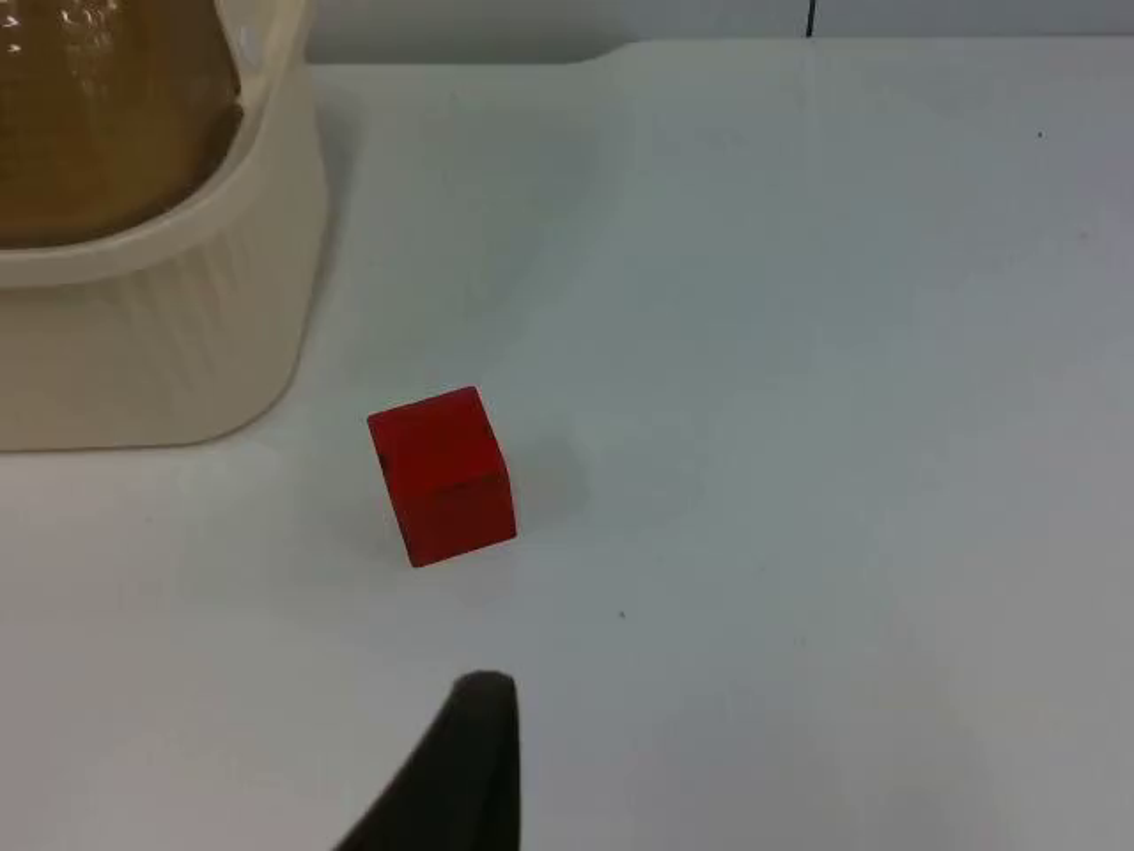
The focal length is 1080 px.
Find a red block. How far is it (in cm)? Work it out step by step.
Position in the image: (445, 476)
Endpoints: (423, 400), (469, 551)
Apparent span = √((469 − 423)² + (551 − 400)²) = 158 px
Physical span ≈ 6.9 cm
Depth = focal length × physical span / apparent span = 1080 × 6.9 / 158 = 47.2 cm
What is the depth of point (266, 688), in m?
0.440
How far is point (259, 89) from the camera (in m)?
0.463
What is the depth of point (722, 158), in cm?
64.2
